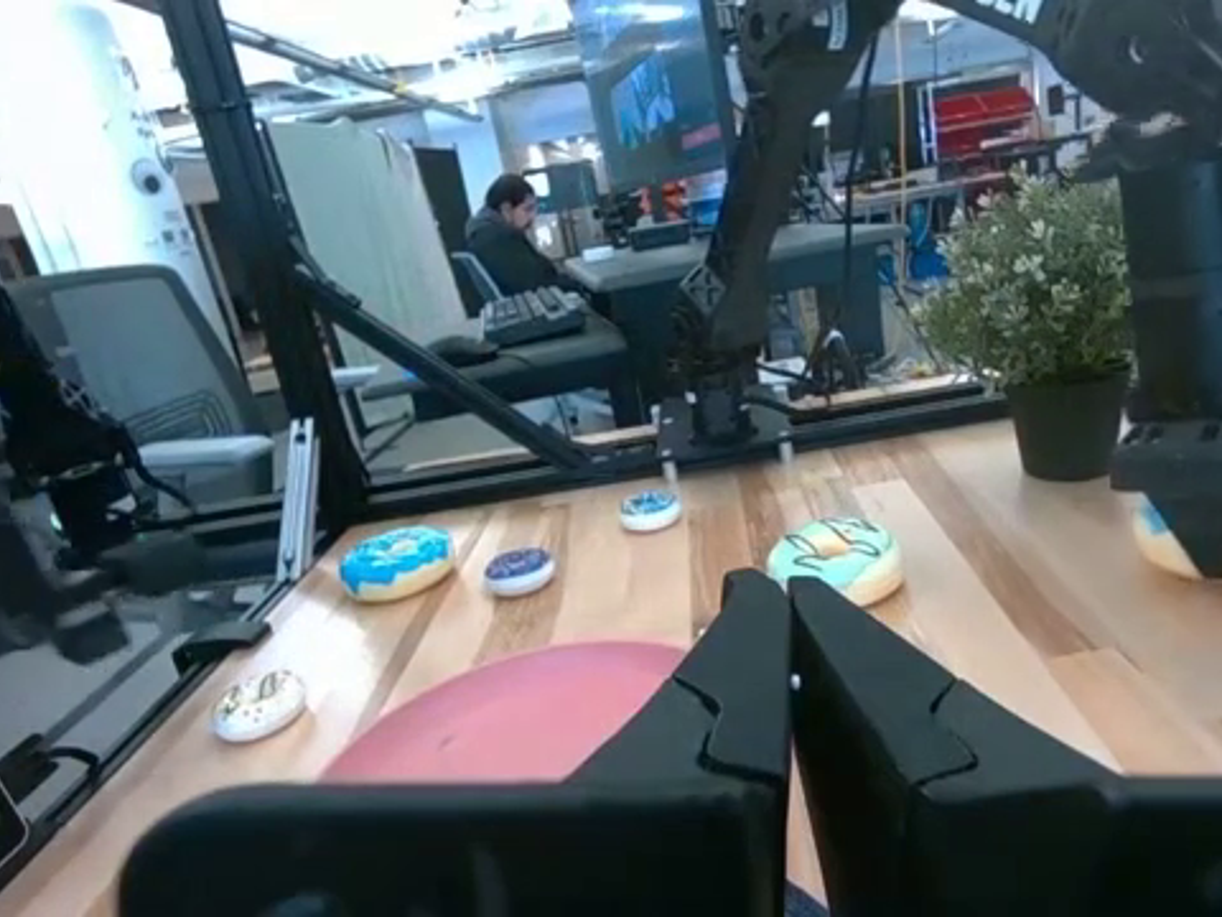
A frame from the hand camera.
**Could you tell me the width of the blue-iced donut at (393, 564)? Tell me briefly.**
Around 81 mm, I'd say.

